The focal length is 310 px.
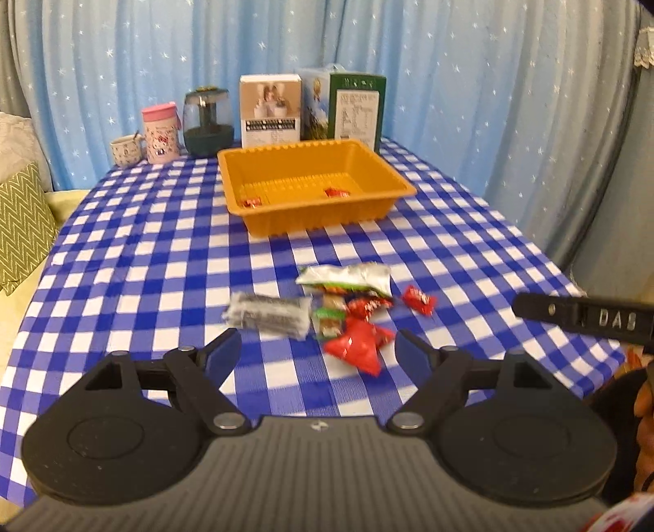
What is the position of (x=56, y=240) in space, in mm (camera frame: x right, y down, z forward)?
(-459, -33, 386)

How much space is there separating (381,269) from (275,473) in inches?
12.83

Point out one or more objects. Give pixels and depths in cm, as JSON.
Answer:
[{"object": "silver-and-green packet", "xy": [348, 278], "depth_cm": 33.6}, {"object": "orange tray", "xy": [319, 213], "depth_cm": 41.7}, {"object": "grey cookie pack", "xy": [270, 315], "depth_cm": 28.9}, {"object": "large red pouch", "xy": [360, 348], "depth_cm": 25.2}]

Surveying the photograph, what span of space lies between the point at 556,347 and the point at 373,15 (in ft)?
2.85

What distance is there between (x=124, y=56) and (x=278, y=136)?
71.0 cm

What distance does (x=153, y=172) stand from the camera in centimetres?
59.4

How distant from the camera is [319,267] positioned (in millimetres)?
346

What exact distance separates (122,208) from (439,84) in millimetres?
941

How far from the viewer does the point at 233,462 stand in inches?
1.83

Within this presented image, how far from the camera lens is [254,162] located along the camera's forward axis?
0.52 metres

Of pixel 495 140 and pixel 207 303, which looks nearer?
pixel 207 303

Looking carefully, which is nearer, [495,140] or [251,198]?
[251,198]

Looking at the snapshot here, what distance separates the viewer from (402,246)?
1.388 ft

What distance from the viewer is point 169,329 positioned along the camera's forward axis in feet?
0.94

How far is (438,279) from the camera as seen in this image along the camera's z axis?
0.37 metres

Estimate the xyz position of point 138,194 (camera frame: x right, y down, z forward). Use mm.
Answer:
(-350, -126, 510)

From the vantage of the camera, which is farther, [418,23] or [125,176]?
[418,23]

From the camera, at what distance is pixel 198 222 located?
1.453 feet
